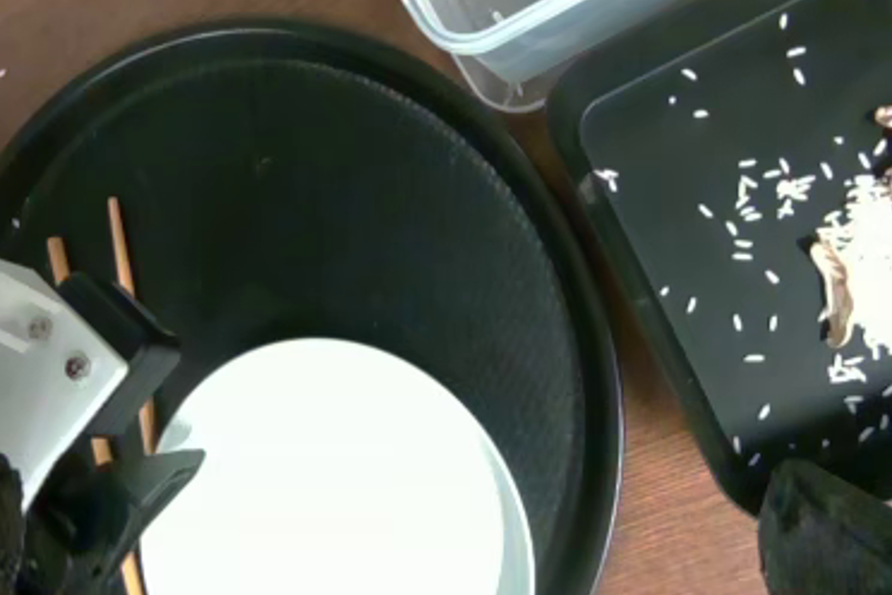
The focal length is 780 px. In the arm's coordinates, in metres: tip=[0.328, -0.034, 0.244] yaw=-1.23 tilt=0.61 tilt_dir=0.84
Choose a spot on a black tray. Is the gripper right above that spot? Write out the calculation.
Black tray: at (341, 212)
Spot straight below the gripper: (573, 348)
Offset right in the picture ≈ -0.106 m
Offset up in the picture ≈ 0.060 m
Picture right, in the arm's axes = (cos(yaw), sin(yaw)) = (cos(-1.23), sin(-1.23)) = (0.334, -0.942)
Picture up, in the arm's axes = (-sin(yaw), cos(yaw)) = (0.942, 0.334)
Move = offset right * picture right + offset up * picture up = -0.106 * (0.334, -0.942) + 0.060 * (0.942, 0.334) = (0.021, 0.120) m
Goal = tip + move = (0.328, -0.034) + (0.021, 0.120) = (0.349, 0.086) m
Distance to move = sqrt(0.021^2 + 0.120^2) = 0.122 m
Lined up (within 0.02 m)? 0.122 >= 0.02, so no
